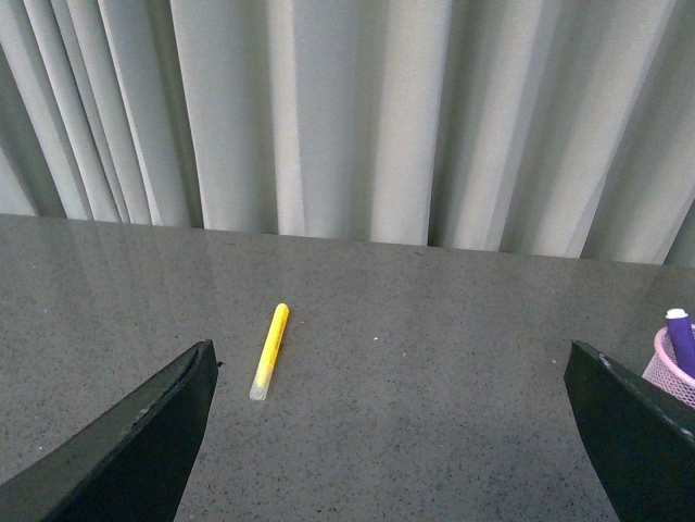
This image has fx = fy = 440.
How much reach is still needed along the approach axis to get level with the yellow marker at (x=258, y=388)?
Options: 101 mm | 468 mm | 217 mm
217 mm
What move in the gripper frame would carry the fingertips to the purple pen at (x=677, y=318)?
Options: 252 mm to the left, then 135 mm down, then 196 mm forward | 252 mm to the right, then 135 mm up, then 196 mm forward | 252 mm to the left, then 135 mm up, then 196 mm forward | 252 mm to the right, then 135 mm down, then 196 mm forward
252 mm to the right, then 135 mm down, then 196 mm forward
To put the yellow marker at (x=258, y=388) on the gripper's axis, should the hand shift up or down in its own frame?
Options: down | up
down
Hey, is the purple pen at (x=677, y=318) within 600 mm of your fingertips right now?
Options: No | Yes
Yes
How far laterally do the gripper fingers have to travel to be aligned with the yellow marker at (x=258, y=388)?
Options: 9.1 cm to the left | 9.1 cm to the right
9.1 cm to the left
